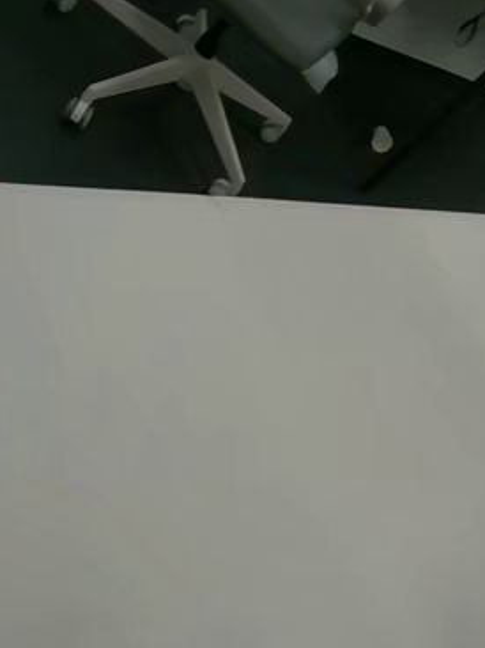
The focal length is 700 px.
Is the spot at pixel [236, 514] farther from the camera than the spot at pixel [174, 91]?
no
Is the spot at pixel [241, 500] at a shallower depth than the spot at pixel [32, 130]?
yes
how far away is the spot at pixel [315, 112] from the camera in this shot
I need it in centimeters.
Depth: 227.9 centimeters.
